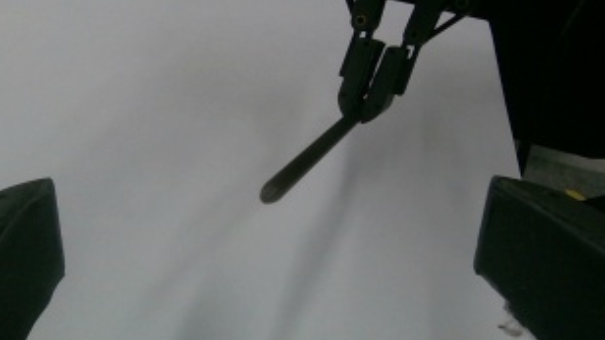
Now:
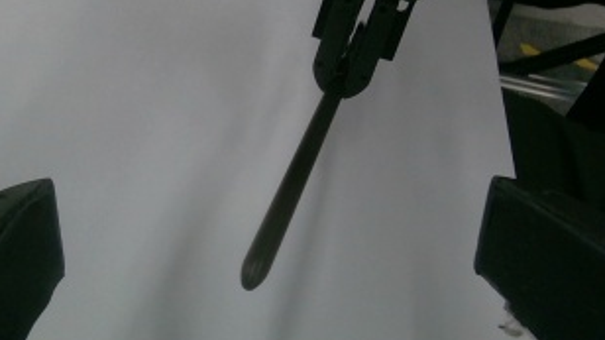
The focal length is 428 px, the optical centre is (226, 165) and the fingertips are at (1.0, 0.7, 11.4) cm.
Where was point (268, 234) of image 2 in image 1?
[289, 174]
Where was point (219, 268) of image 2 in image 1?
[234, 273]
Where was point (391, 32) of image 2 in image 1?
[400, 71]
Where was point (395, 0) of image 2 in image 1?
[403, 47]
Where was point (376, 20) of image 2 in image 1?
[387, 60]
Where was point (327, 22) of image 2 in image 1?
[349, 63]
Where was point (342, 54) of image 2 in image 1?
[361, 86]
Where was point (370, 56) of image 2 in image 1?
[383, 88]
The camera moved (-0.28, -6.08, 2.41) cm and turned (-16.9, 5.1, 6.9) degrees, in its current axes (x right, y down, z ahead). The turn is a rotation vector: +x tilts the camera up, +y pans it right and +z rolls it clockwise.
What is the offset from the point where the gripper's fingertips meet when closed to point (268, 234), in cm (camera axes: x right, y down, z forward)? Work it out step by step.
Match in image 1: (289, 174)
Lens distortion: small
Without the rotation = (289, 174) rotated by (16.9, -5.1, -6.9) degrees = (245, 40)
Shift in y = 40 - 234 = -194 px
Pixels from centre = 40 - 165 = -125 px
Depth = (focal length * move down - pixels from centre * move ahead) / shift = (428 * (-6.08) - (-125) * 2.41) / (-194) = (-2602.24 - (-301.25)) / (-194) = -2300.99 / (-194) = 11.9 cm
Right of the camera = (x - centre x) * depth / focal length = (268 - 226) * 11.9 / 428 = 1.2 cm
Down from the camera = (y - centre y) * depth / focal length = (234 - 165) * 11.9 / 428 = 1.9 cm
Offset = (right, down, depth) - fingertips = (1.2, 1.9, 11.9) - (1.0, 0.7, 11.4) = (0.2, 1.2, 0.5) cm
Is that point where the fingertips would close? maybe
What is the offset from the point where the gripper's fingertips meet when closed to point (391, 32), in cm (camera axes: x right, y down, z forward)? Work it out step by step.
Match in image 1: (400, 71)
Lens distortion: small
Without the rotation = (400, 71) rotated by (16.9, -5.1, -6.9) degrees = (354, -90)
Shift in y = -90 - 32 = -122 px
Pixels from centre = -90 - 165 = -255 px
Depth = (focal length * move down - pixels from centre * move ahead) / shift = (428 * (-6.08) - (-255) * 2.41) / (-122) = (-2602.24 - (-614.55)) / (-122) = -1987.69 / (-122) = 16.3 cm
Right of the camera = (x - centre x) * depth / focal length = (391 - 226) * 16.3 / 428 = 6.3 cm
Down from the camera = (y - centre y) * depth / focal length = (32 - 165) * 16.3 / 428 = -5.1 cm
Offset = (right, down, depth) - fingertips = (6.3, -5.1, 16.3) - (1.0, 0.7, 11.4) = (5.3, -5.8, 4.9) cm
Is that point where the fingertips would close? no
